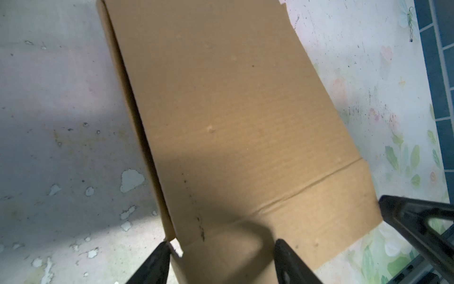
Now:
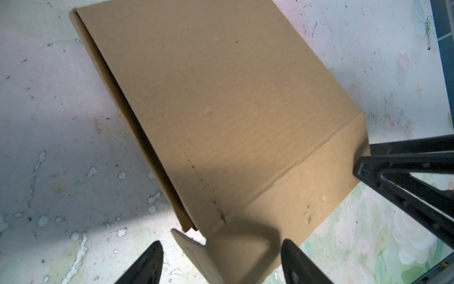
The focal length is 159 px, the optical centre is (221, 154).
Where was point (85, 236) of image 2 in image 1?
[49, 261]
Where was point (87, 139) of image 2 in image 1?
[46, 154]
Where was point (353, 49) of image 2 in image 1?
[336, 43]
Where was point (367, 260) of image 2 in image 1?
[355, 256]
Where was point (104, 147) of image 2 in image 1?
[67, 162]
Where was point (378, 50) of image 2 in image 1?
[362, 43]
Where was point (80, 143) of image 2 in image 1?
[37, 159]
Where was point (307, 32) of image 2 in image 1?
hidden
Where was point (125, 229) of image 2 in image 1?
[97, 249]
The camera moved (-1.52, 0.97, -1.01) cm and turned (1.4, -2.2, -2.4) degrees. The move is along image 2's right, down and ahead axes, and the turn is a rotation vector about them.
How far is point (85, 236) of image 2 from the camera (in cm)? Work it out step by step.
Match in image 1: (49, 261)
Lens distortion: small, but non-square pixels can throw off triangulation
Estimated depth: about 13.8 cm
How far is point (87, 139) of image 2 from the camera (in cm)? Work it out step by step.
Match in image 1: (46, 154)
Lens distortion: small
With the camera's turn undone = (46, 154) rotated by (-1.4, 2.2, 2.4) degrees = (59, 151)
Parallax in x = 59 - 87 = -28 px
Pixels from centre = 59 - 221 = -162 px
Depth = (focal length * move right - pixels from centre * move ahead) / parallax = (159 * (-1.52) - (-162) * (-1.01)) / (-28) = (-241.68 - 163.62) / (-28) = -405.3 / (-28) = 14.5 cm
